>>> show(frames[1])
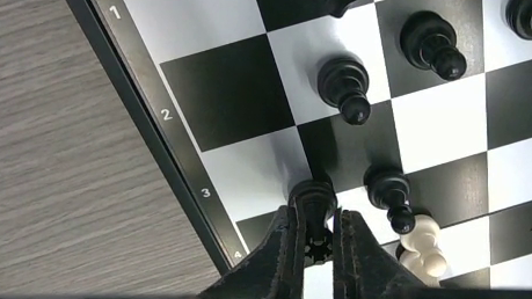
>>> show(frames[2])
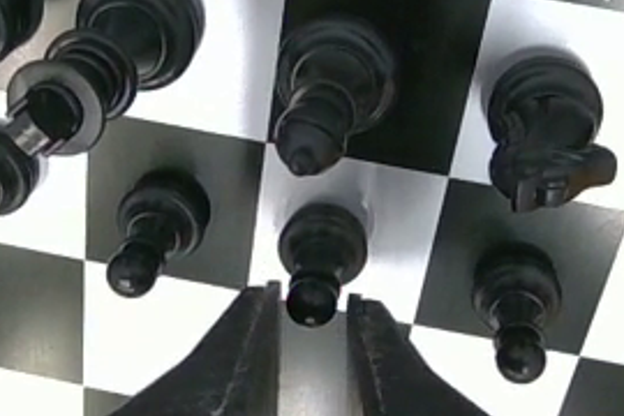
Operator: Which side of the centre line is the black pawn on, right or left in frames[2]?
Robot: right
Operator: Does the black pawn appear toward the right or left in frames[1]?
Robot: right
